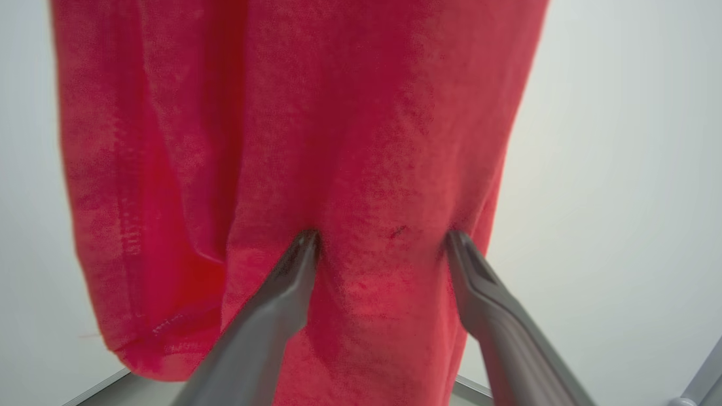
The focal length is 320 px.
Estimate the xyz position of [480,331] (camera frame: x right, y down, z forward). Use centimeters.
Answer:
(3.0, 3.3, 7.9)

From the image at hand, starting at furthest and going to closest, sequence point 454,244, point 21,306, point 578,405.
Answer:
point 21,306, point 454,244, point 578,405

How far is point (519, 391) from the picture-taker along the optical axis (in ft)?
0.194

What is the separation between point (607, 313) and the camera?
1.618 feet

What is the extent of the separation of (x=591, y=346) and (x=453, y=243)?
1.953 feet

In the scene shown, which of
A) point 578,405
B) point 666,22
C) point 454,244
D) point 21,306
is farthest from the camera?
point 21,306

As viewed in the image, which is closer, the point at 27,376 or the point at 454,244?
the point at 454,244

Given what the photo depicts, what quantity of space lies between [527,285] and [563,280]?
5.6 centimetres

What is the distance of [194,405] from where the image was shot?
0.187 ft

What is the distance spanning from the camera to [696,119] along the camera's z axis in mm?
387

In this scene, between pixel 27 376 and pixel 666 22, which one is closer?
pixel 666 22

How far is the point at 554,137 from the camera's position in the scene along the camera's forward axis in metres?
0.473

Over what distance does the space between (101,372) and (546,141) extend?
2.801 feet

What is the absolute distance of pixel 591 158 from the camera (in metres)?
0.457

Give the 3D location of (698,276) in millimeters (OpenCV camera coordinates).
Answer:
(484, 105, 423)

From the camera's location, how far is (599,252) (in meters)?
0.479

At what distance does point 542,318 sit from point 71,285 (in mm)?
776

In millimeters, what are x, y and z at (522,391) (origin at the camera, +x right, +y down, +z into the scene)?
(31, 36, 59)

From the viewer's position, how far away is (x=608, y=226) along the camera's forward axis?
0.466 metres

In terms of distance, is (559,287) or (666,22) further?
(559,287)

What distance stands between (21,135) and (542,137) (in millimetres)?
729

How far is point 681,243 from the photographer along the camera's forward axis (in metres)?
0.425
